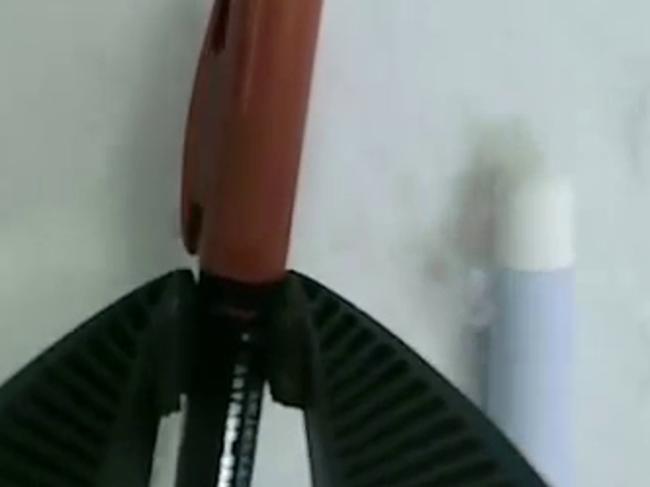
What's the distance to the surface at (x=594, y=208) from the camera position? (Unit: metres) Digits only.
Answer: 0.141
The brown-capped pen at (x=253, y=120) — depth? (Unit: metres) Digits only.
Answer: 0.121
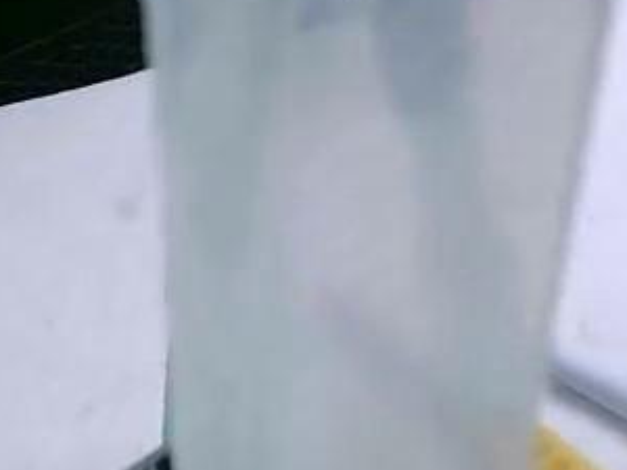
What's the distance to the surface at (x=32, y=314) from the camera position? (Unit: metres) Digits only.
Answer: 0.352
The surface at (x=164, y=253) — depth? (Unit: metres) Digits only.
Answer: 0.378
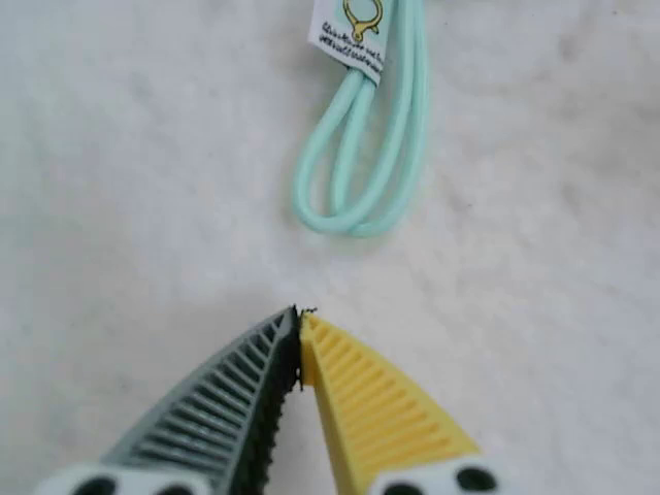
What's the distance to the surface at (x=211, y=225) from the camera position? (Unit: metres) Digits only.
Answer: 0.156
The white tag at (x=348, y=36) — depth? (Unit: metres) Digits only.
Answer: 0.141
